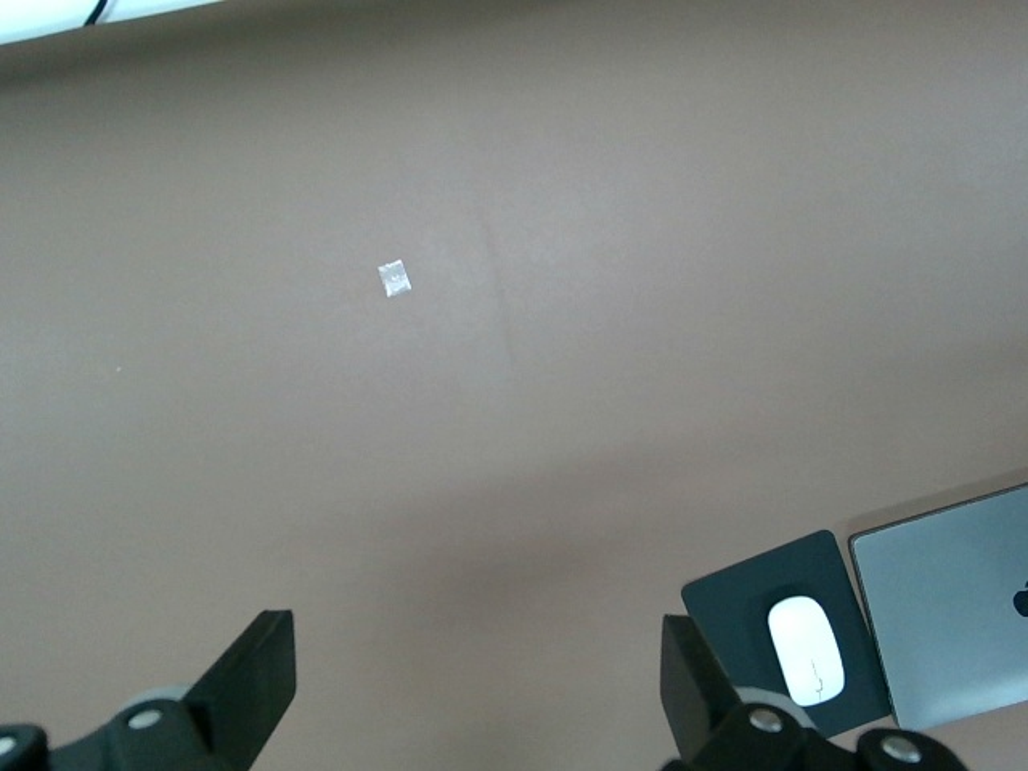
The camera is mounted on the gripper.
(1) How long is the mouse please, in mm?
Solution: 109
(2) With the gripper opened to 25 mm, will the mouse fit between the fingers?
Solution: no
